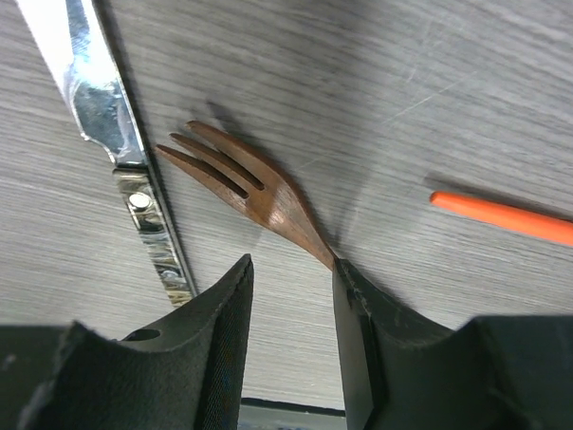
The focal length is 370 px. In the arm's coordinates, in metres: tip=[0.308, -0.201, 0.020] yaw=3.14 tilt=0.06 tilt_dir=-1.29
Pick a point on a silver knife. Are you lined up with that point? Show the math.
Silver knife: at (60, 15)
Going straight down, the gripper lands at: (296, 245)
Offset right in the image ≈ -0.055 m
Offset up in the image ≈ 0.090 m
Image right, in the arm's axes = (cos(yaw), sin(yaw)) = (cos(3.14), sin(3.14)) = (-1.000, 0.002)
Image up, in the arm's axes = (-sin(yaw), cos(yaw)) = (-0.002, -1.000)
Move = offset right × image right + offset up × image up = -0.055 × (-1.000, 0.002) + 0.090 × (-0.002, -1.000) = (0.055, -0.090) m
Goal = tip + move = (0.308, -0.201) + (0.055, -0.090) = (0.363, -0.291) m
Length of the move = √(0.055² + (-0.090)²) = 0.105 m
Lined up (within 0.02 m)? 0.105 ≥ 0.02, so no
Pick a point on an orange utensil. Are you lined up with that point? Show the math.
Orange utensil: at (532, 224)
Going straight down, the gripper lands at: (296, 245)
Offset right in the image ≈ 0.084 m
Offset up in the image ≈ 0.024 m
Image right, in the arm's axes = (cos(yaw), sin(yaw)) = (cos(3.14), sin(3.14)) = (-1.000, 0.002)
Image up, in the arm's axes = (-sin(yaw), cos(yaw)) = (-0.002, -1.000)
Move = offset right × image right + offset up × image up = 0.084 × (-1.000, 0.002) + 0.024 × (-0.002, -1.000) = (-0.084, -0.024) m
Goal = tip + move = (0.308, -0.201) + (-0.084, -0.024) = (0.224, -0.225) m
Length of the move = √((-0.084)² + (-0.024)²) = 0.087 m
Lined up (within 0.02 m)? 0.087 ≥ 0.02, so no
